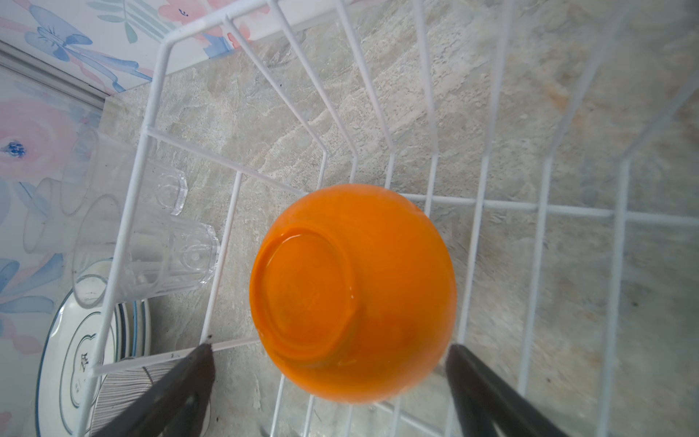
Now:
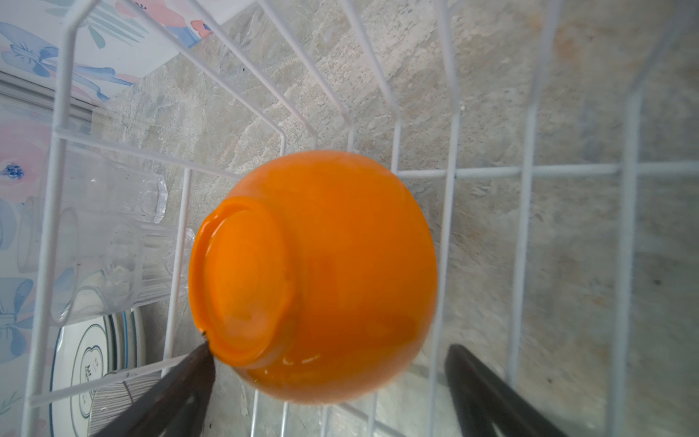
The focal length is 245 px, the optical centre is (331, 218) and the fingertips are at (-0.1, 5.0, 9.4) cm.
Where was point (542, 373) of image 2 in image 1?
[543, 374]
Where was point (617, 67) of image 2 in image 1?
[609, 135]
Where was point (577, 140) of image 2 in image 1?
[578, 187]
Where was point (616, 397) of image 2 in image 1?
[604, 397]
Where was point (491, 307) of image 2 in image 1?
[502, 317]
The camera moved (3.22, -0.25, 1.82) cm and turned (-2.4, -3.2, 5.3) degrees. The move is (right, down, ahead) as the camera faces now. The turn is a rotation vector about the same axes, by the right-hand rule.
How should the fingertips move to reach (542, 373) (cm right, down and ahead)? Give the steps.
In image 1: (543, 374)
Lens distortion: small
With the camera's turn undone = (543, 374) rotated by (2.4, 3.2, -5.3) degrees = (576, 347)
Disparity in x = 576 - 542 = 34 px
Pixels from centre = 576 - 331 = 245 px
Depth = (focal length · move right - pixels from centre · move ahead) / disparity = (245 · 3.22 - 245 · 1.82) / 34 = (788.9 - 445.9) / 34 = 343 / 34 = 10.1 cm
Right of the camera ≈ 8.8 cm
Down from the camera ≈ 6.0 cm
From the fingertips = (right, down, depth) - fingertips = (8.8, 6.0, 10.1) - (-0.1, 5.0, 9.4) = (8.9, 1.0, 0.7) cm
Between the fingers? no
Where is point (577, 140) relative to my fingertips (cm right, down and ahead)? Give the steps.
In image 1: (578, 187)
Lens distortion: small
With the camera's turn undone = (578, 187) rotated by (2.4, 3.2, -5.3) degrees = (605, 149)
Disparity in x = 605 - 577 = 28 px
Pixels from centre = 605 - 331 = 274 px
Depth = (focal length · move right - pixels from centre · move ahead) / disparity = (245 · 3.22 - 274 · 1.82) / 28 = (788.9 - 498.68) / 28 = 290.22 / 28 = 10.4 cm
Right of the camera ≈ 10.5 cm
Down from the camera ≈ -3.1 cm
From the fingertips = (right, down, depth) - fingertips = (10.5, -3.1, 10.4) - (-0.1, 5.0, 9.4) = (10.6, -8.1, 1.0) cm
Between the fingers? no
